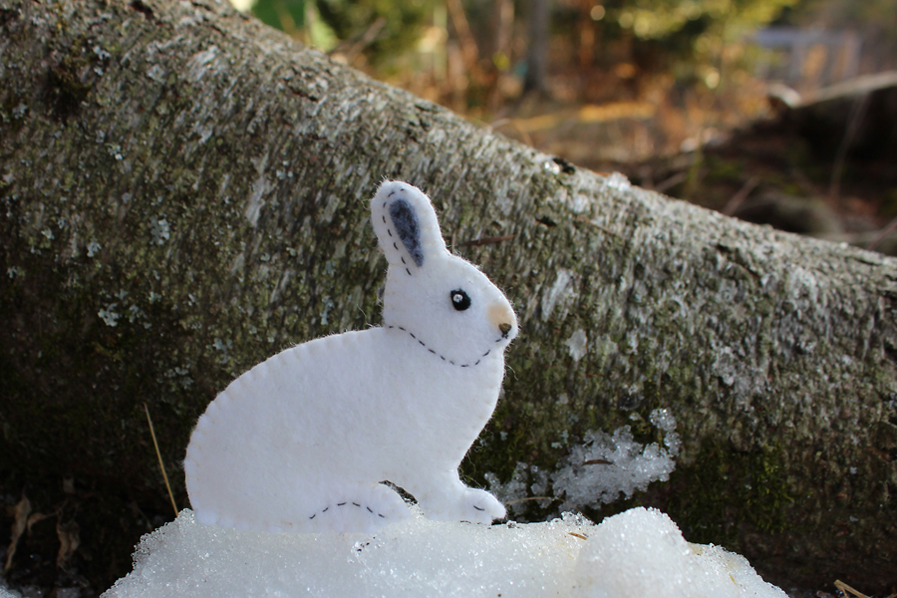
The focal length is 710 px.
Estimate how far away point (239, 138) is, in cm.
19.7
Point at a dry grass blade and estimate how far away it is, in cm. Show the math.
Position in the image: (159, 459)
Edge pixels: (145, 403), (176, 515)
Size in pixels = sqrt((176 - 145)^2 + (515 - 403)^2) = 116 px
Physical size ≈ 3.2 cm
Depth = focal length * physical size / size in pixels = 710 * 3.2 / 116 = 19.6 cm
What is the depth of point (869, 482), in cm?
19.6
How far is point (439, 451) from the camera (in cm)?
16.1
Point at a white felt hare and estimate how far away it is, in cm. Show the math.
Position in the image: (364, 400)
Edge pixels: (223, 525), (486, 280)
Size in pixels = sqrt((486 - 223)^2 + (525 - 280)^2) = 359 px
Physical size ≈ 7.9 cm
Depth = focal length * physical size / size in pixels = 710 * 7.9 / 359 = 15.6 cm
